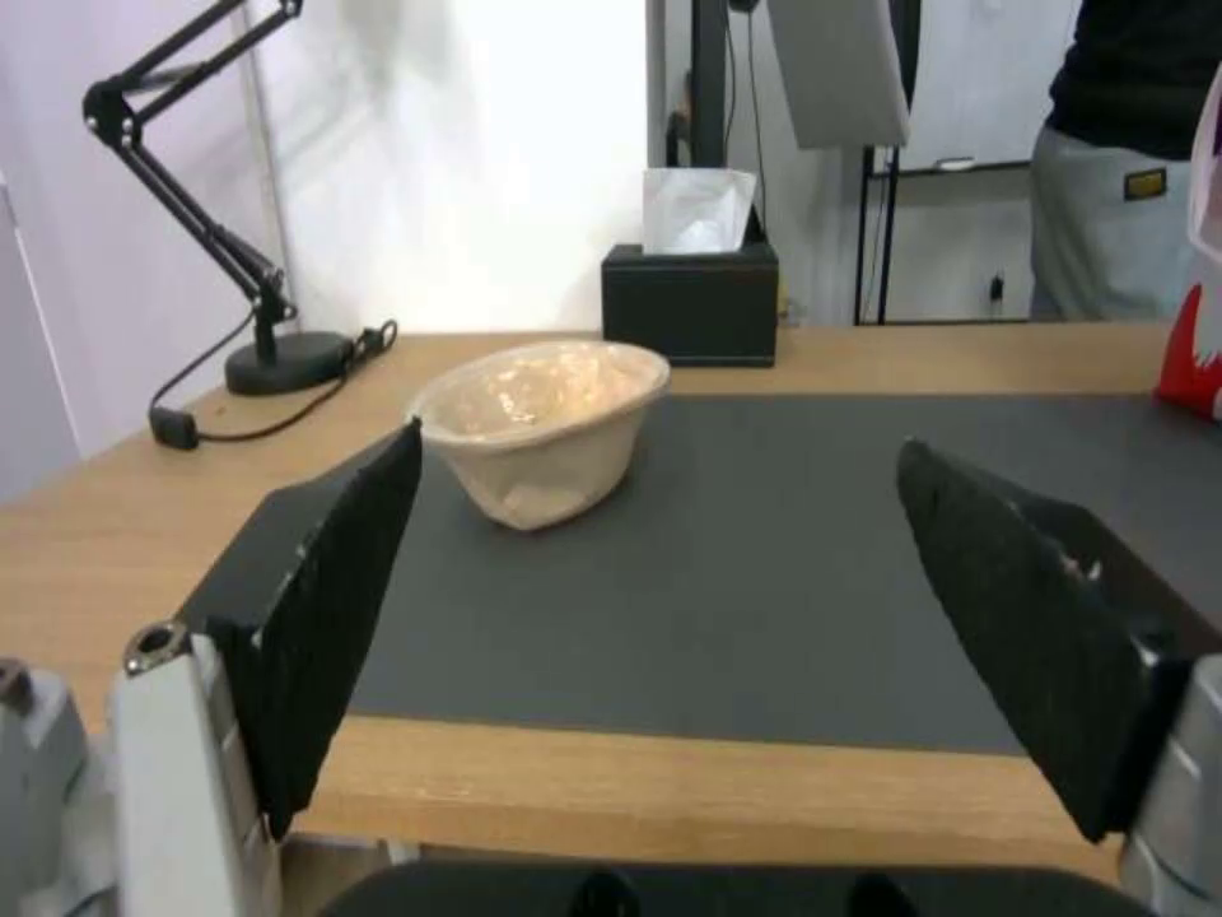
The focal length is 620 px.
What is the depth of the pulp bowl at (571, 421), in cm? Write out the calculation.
Physical span ≈ 15.7 cm
Edge pixels: (445, 466), (668, 388)
Span in the image = √((668 − 445)² + (466 − 388)²) = 236 px
Depth = focal length × physical span ÷ span in the image = 620 × 15.7 ÷ 236 = 41.2 cm
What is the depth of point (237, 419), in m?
0.651
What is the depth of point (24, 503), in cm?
51.2
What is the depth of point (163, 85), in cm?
68.4
